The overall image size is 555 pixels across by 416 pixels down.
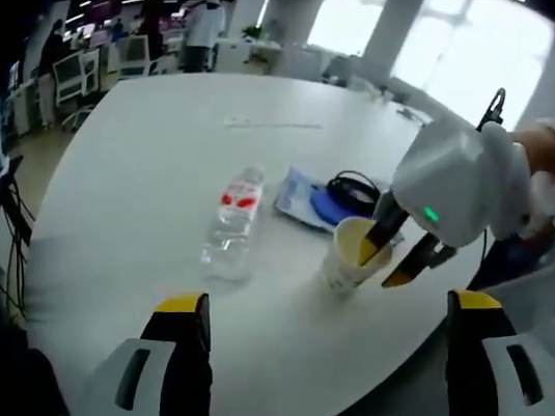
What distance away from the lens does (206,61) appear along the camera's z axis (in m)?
2.395

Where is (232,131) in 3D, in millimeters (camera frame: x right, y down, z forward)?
(-112, -180, 497)

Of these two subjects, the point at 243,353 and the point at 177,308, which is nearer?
the point at 177,308

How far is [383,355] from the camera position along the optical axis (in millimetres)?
199

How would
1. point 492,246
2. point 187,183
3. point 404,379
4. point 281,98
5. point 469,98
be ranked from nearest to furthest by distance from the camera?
point 404,379, point 187,183, point 492,246, point 281,98, point 469,98

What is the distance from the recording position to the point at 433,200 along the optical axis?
0.318 feet

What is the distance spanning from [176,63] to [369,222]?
3.167 meters

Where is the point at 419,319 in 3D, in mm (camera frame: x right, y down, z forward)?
(193, 163, 236)

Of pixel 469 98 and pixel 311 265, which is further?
pixel 469 98

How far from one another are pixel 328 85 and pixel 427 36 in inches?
82.08

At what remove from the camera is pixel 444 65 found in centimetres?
158.2

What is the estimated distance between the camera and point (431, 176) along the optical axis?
0.314ft

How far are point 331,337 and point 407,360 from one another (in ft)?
0.357

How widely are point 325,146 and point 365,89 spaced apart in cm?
174.4

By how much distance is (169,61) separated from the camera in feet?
6.973

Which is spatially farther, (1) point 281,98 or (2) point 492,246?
(1) point 281,98

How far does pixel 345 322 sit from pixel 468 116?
2.578m

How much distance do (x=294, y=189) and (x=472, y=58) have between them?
270.4 cm

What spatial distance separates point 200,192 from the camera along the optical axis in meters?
0.338

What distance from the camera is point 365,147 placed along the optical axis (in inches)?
23.28

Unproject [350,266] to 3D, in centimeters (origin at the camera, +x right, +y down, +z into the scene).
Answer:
(7.2, 6.0, 20.8)

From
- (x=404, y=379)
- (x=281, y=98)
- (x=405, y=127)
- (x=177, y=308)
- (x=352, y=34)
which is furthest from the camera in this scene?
(x=352, y=34)

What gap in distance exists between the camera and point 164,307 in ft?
0.292
